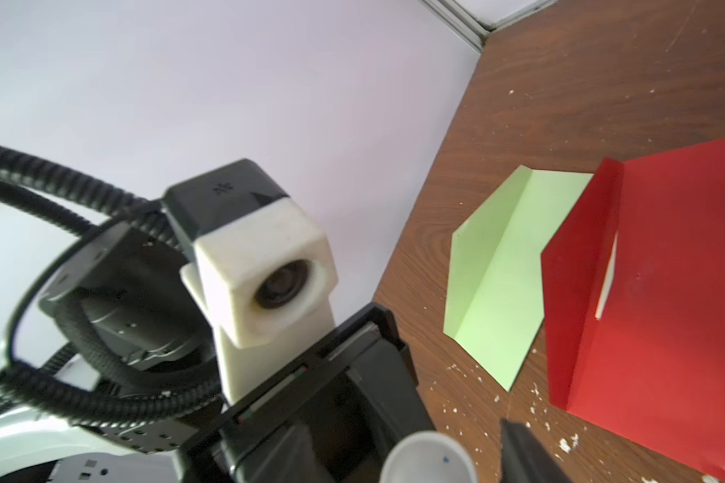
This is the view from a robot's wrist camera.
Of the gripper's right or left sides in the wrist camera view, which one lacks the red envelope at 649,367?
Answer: Left.
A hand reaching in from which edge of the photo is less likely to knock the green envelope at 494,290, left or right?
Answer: Left.
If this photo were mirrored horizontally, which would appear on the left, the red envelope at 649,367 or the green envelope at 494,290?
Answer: The red envelope.
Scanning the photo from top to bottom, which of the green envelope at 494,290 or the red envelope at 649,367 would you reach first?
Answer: The green envelope.
